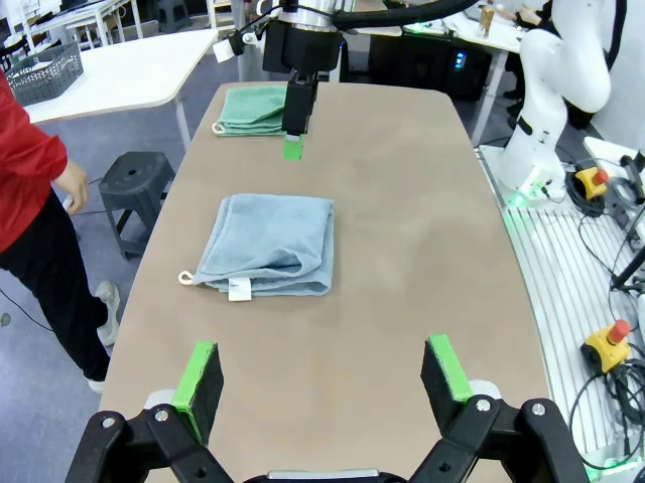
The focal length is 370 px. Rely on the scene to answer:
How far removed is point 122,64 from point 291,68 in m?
1.01

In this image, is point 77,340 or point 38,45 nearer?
point 77,340

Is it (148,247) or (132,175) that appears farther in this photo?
(132,175)

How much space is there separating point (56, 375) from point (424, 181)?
5.206ft

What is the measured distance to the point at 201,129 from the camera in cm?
74.8

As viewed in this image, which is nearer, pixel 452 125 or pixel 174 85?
pixel 452 125

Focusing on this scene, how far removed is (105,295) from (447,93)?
2611 millimetres

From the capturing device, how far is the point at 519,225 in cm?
78.2

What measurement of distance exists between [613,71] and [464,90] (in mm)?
1524

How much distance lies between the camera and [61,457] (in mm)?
1002

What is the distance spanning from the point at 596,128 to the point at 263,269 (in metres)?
3.59

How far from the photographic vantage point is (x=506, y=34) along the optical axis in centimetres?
165.3

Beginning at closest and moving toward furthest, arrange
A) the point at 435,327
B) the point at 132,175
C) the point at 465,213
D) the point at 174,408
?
1. the point at 174,408
2. the point at 435,327
3. the point at 465,213
4. the point at 132,175

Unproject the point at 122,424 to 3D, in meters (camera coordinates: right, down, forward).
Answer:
(-0.056, 0.050, 0.085)

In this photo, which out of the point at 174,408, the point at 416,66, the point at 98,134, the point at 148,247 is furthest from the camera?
the point at 98,134

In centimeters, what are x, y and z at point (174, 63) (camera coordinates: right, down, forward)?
(-46.4, -58.7, 99.9)

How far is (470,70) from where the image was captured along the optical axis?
2.39 m

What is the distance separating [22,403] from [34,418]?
0.356 ft

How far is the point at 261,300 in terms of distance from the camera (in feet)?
1.61

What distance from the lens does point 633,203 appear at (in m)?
0.78

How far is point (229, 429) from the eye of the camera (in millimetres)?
381

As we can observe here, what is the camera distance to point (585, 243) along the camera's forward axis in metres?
0.76

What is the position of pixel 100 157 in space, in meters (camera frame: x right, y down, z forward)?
(-1.472, -0.606, 2.087)
